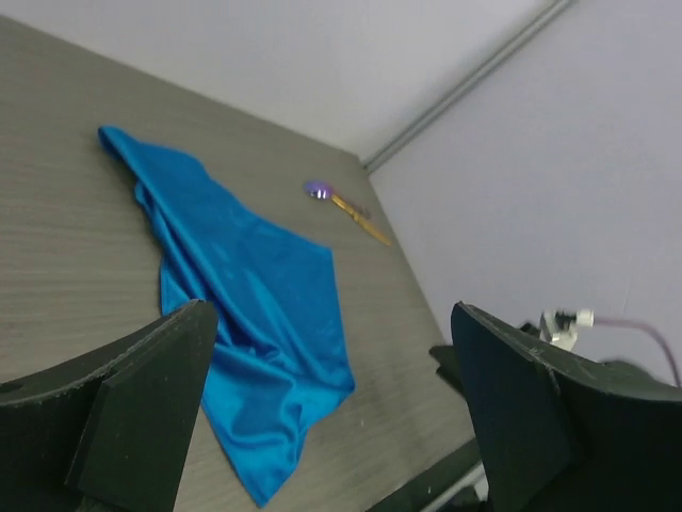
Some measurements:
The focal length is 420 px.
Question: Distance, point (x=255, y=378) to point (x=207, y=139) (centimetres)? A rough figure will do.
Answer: Approximately 41 centimetres.

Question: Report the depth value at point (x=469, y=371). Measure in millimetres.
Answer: The camera is 129 millimetres from point (x=469, y=371).

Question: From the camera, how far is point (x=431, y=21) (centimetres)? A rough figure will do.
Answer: That's 78 centimetres.

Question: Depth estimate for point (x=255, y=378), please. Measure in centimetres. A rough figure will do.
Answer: Roughly 50 centimetres from the viewpoint.

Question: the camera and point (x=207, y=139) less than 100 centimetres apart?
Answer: yes

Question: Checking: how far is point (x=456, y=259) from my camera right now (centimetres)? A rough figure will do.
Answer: Maybe 94 centimetres.

